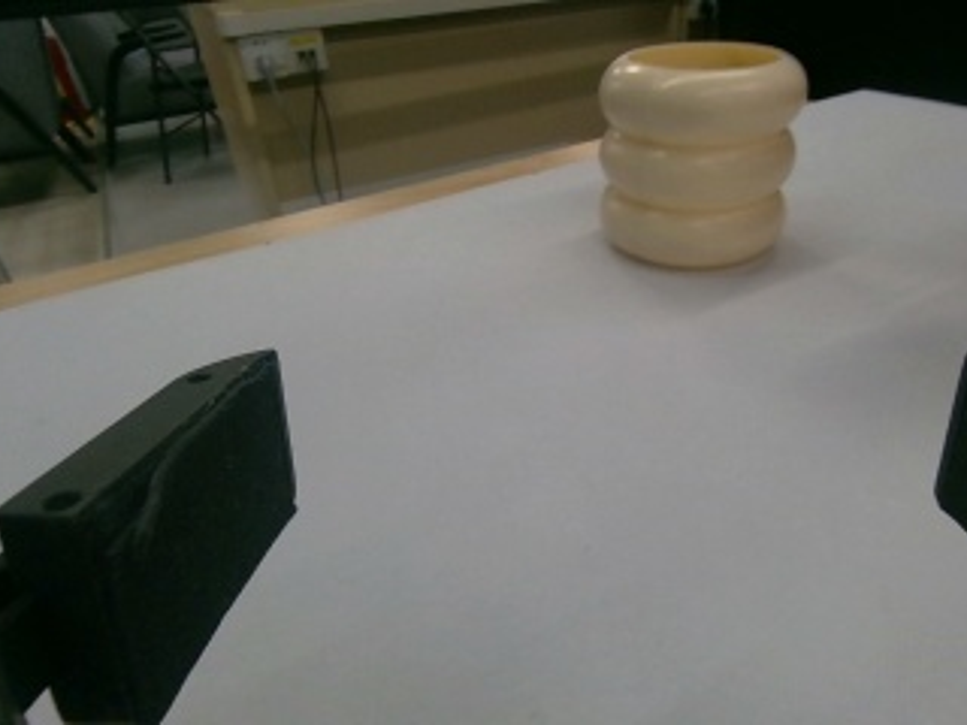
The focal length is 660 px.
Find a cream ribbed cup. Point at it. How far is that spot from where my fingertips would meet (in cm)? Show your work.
Where the fingertips would meet: pixel (603, 399), depth ≈ 11.2 cm
Cream ribbed cup: pixel (705, 155), depth ≈ 31.2 cm
Forward = object depth − fingertip depth = 31.2 − 11.2 = 20.0 cm
Right of the fingertips ≈ 6.8 cm
Down from the fingertips ≈ -10.5 cm
Total distance = √(forward² + right² + down²) = √(20.0² + 6.8² + (-10.5)²) = 23.6 cm
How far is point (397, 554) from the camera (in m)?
0.201
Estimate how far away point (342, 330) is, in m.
0.317
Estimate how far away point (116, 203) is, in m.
2.592
